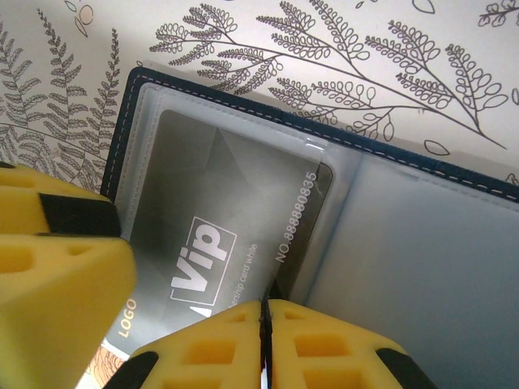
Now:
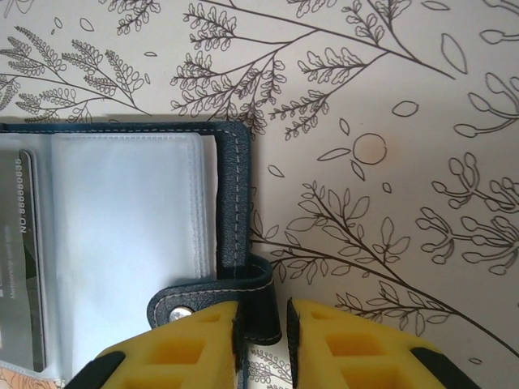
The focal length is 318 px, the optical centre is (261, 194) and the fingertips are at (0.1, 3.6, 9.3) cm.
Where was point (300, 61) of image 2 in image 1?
out of view
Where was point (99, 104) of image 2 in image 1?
[413, 115]
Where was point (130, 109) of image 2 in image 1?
[468, 132]
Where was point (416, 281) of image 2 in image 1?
out of view
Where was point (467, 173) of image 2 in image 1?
out of view
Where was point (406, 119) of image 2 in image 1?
out of view
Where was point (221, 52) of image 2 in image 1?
out of view
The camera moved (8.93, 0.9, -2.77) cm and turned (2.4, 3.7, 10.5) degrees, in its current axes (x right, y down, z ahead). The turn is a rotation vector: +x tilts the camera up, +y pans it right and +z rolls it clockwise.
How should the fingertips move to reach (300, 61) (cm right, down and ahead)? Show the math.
Match in image 1: out of view, so can't triangulate
Estimated depth ≈ 9.1 cm
Right of the camera = (x - centre x) · depth / focal length = (300 - 261) · 9.1 / 318 = 1.1 cm
Down from the camera = (y - centre y) · depth / focal length = (61 - 194) · 9.1 / 318 = -3.8 cm
From the fingertips = (right, down, depth) - fingertips = (1.1, -3.8, 9.1) - (0.1, 3.6, 9.3) = (1.0, -7.4, -0.2) cm
Would closing now pinch that exact spot? no
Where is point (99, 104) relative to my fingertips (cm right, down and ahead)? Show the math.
Match in image 1: (413, 115)
Lens distortion: small
Corrected for the turn = (413, 115) rotated by (-2.4, -3.7, -10.5) degrees = (372, 107)
Disparity in x = 372 - 99 = 273 px
Pixels from centre = 372 - 261 = 111 px
Depth = (focal length · move right - pixels from centre · move ahead) / disparity = (318 · 8.93 - 111 · (-2.77)) / 273 = (2839.74 - (-307.47)) / 273 = 3147.21 / 273 = 11.5 cm
Right of the camera = (x - centre x) · depth / focal length = (99 - 261) · 11.5 / 318 = -5.9 cm
Down from the camera = (y - centre y) · depth / focal length = (104 - 194) · 11.5 / 318 = -3.3 cm
From the fingertips = (right, down, depth) - fingertips = (-5.9, -3.3, 11.5) - (0.1, 3.6, 9.3) = (-6.0, -6.9, 2.2) cm
Would closing now pinch that exact spot? no
